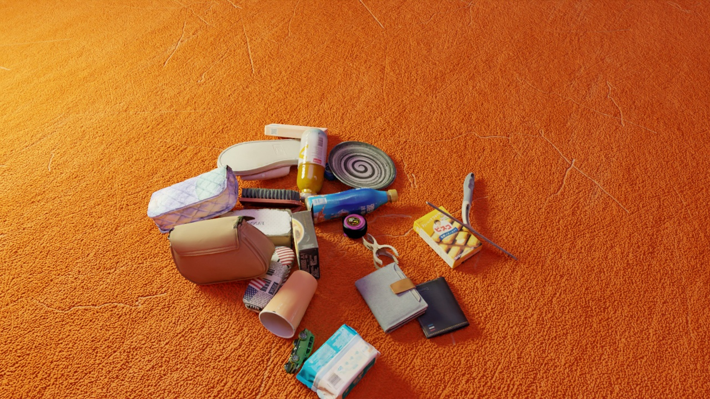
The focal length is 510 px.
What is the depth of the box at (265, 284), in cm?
107.1
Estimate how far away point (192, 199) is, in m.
1.120
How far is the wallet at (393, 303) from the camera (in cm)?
104.3
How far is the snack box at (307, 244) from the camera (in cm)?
108.9
